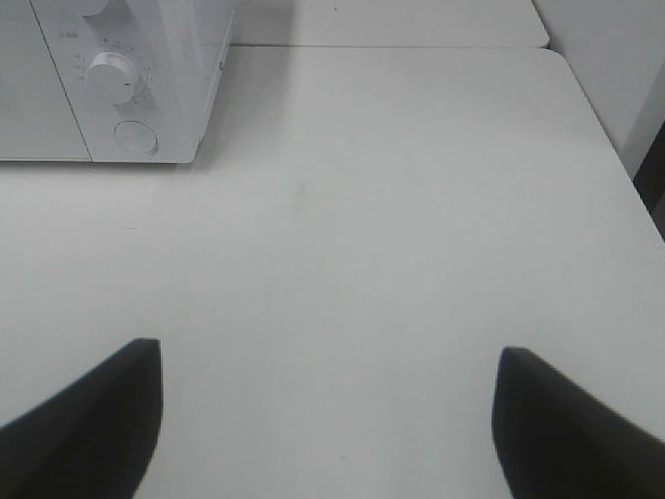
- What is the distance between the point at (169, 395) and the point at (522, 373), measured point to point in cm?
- 32.1 cm
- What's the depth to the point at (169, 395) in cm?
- 38.3 cm
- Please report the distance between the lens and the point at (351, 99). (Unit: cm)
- 61.8 cm
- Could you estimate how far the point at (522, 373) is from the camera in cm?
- 10.6 cm
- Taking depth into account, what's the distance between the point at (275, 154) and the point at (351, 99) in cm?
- 12.2 cm
